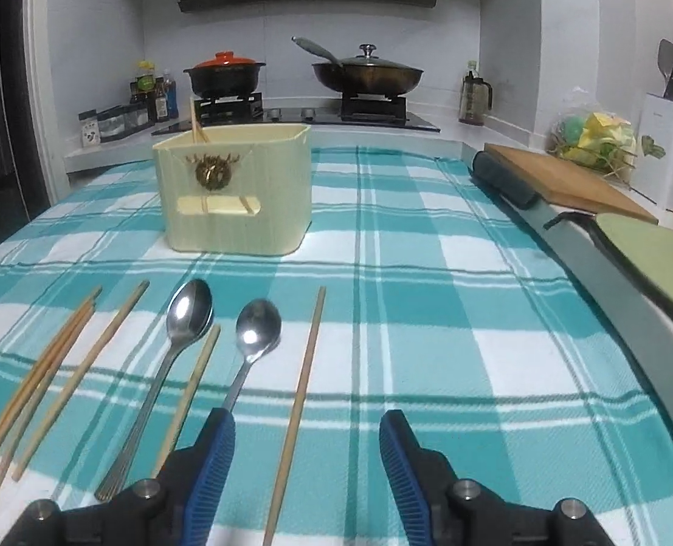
the spot at [73, 73] depth (from camera):
756 millimeters
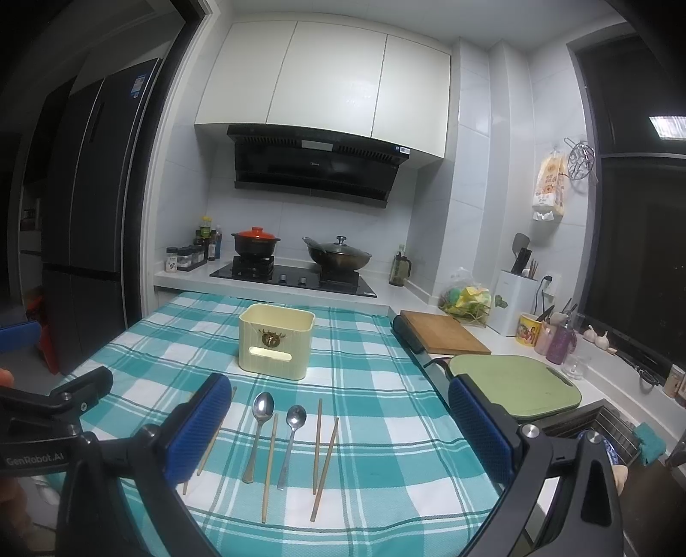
the spot at [494, 308] depth (from camera):
948 millimeters
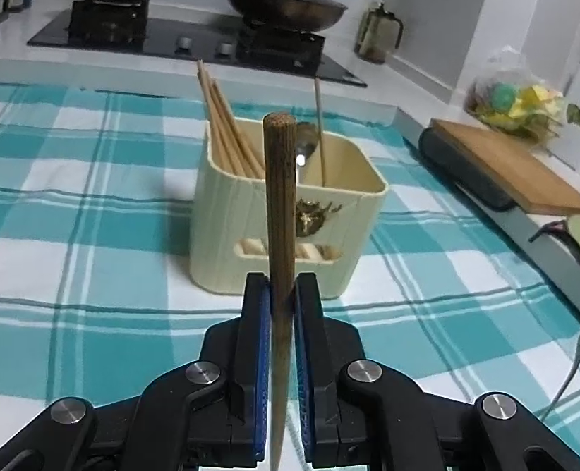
the spot at [31, 132] depth (from camera):
529 millimeters
